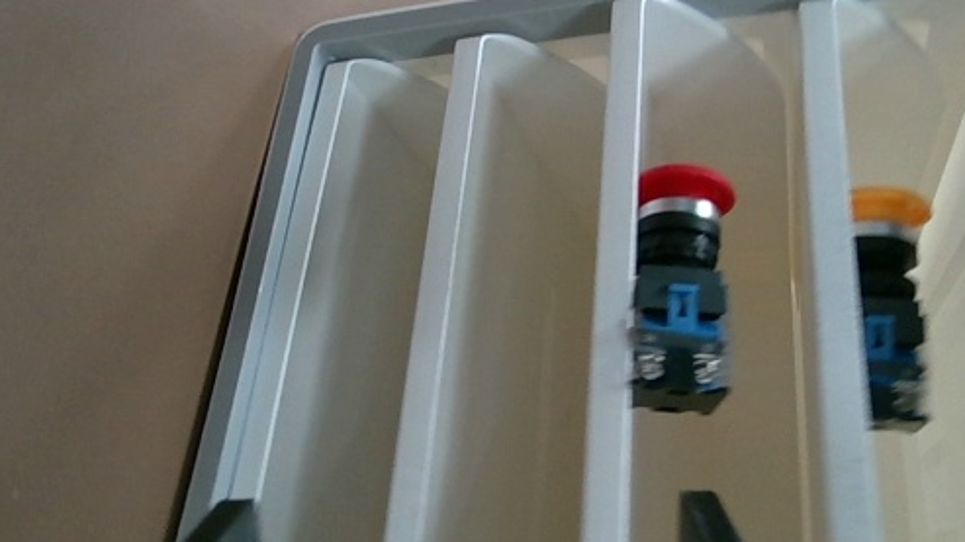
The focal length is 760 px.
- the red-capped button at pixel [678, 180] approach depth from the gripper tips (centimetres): 9.4
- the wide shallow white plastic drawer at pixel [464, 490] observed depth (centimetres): 26.5
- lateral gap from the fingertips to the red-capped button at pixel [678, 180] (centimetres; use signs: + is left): -6.2
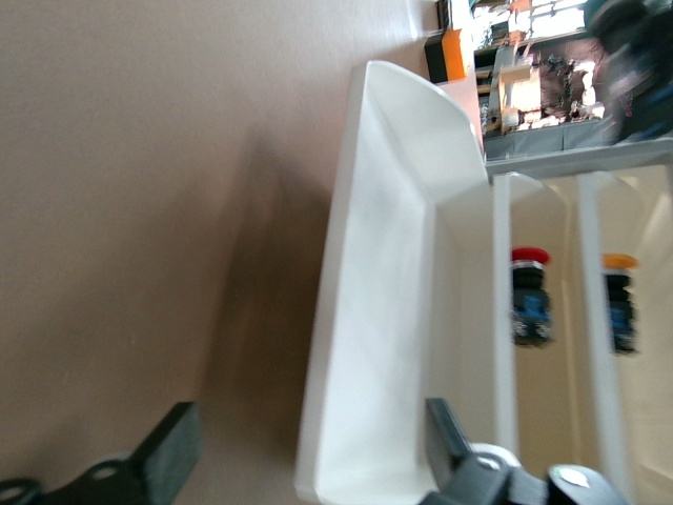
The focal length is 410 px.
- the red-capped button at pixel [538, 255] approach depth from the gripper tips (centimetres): 17.2
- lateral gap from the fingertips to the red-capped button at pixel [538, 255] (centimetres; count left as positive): -17.3
